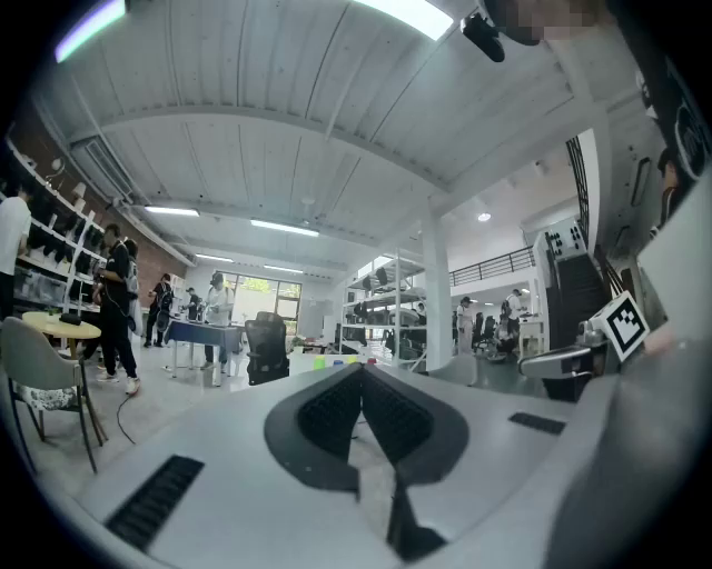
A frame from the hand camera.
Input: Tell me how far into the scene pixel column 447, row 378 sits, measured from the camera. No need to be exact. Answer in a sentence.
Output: From where the picture was taken, pixel column 447, row 378 is about 4 ft away.
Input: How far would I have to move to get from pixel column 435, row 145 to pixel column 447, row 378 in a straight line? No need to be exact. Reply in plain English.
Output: Straight-line distance, pixel column 435, row 145 to pixel column 447, row 378: 8 ft.
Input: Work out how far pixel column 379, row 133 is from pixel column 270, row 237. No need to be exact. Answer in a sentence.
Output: The real-world distance between pixel column 379, row 133 and pixel column 270, row 237 is approximately 11 ft.
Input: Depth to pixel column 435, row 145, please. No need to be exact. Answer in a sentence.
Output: The camera is separated from pixel column 435, row 145 by 5 ft.
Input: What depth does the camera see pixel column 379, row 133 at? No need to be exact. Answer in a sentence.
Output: Pixel column 379, row 133 sits 5 ft from the camera.
